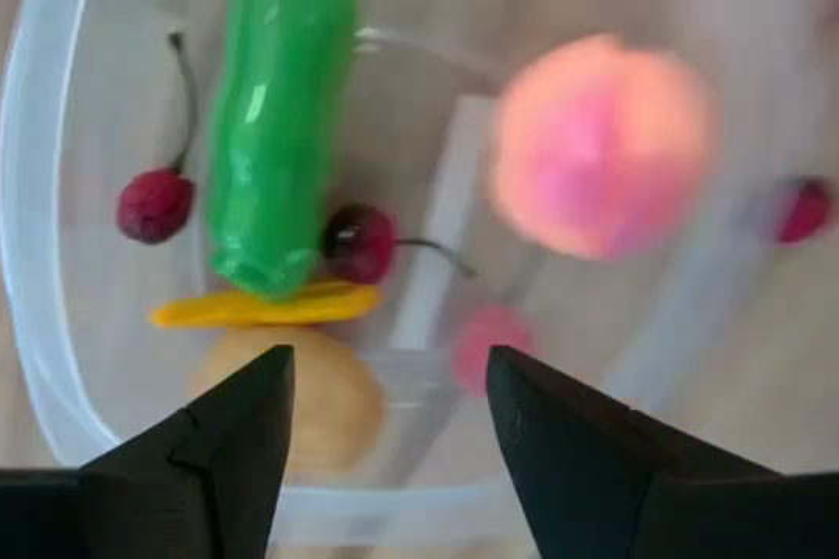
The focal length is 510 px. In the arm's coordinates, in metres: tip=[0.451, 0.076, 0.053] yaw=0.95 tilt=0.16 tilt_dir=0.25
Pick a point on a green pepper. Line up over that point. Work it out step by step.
Green pepper: pixel (291, 36)
Going straight down, the gripper lands at: (371, 284)
Error right in the image ≈ -0.020 m
Error up in the image ≈ 0.066 m
Image right, in the arm's axes = (cos(yaw), sin(yaw)) = (cos(0.95), sin(0.95)) = (0.582, 0.813)
Image up, in the arm's axes = (-sin(yaw), cos(yaw)) = (-0.813, 0.582)
Move = error right × image right + error up × image up = -0.020 × (0.582, 0.813) + 0.066 × (-0.813, 0.582) = (-0.065, 0.022) m
Goal = tip + move = (0.451, 0.076) + (-0.065, 0.022) = (0.386, 0.098) m
Length of the move = √((-0.065)² + 0.022²) = 0.069 m
Lined up already (within 0.02 m)? 0.069 ≥ 0.02, so no
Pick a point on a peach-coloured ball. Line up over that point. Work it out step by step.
Peach-coloured ball: pixel (625, 199)
Going straight down, the gripper lands at: (371, 284)
Error right in the image ≈ 0.053 m
Error up in the image ≈ 0.032 m
Image right, in the arm's axes = (cos(yaw), sin(yaw)) = (cos(0.95), sin(0.95)) = (0.582, 0.813)
Image up, in the arm's axes = (-sin(yaw), cos(yaw)) = (-0.813, 0.582)
Move = error right × image right + error up × image up = 0.053 × (0.582, 0.813) + 0.032 × (-0.813, 0.582) = (0.005, 0.062) m
Goal = tip + move = (0.451, 0.076) + (0.005, 0.062) = (0.456, 0.138) m
Length of the move = √(0.005² + 0.062²) = 0.062 m
Lined up already (within 0.02 m)? 0.062 ≥ 0.02, so no
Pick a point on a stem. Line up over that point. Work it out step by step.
Stem: pixel (176, 39)
Going straight down, the gripper lands at: (371, 284)
Error right in the image ≈ -0.049 m
Error up in the image ≈ 0.066 m
Image right, in the arm's axes = (cos(yaw), sin(yaw)) = (cos(0.95), sin(0.95)) = (0.582, 0.813)
Image up, in the arm's axes = (-sin(yaw), cos(yaw)) = (-0.813, 0.582)
Move = error right × image right + error up × image up = -0.049 × (0.582, 0.813) + 0.066 × (-0.813, 0.582) = (-0.082, -0.001) m
Goal = tip + move = (0.451, 0.076) + (-0.082, -0.001) = (0.369, 0.075) m
Length of the move = √((-0.082)² + (-0.001)²) = 0.082 m
Lined up already (within 0.02 m)? 0.082 ≥ 0.02, so no
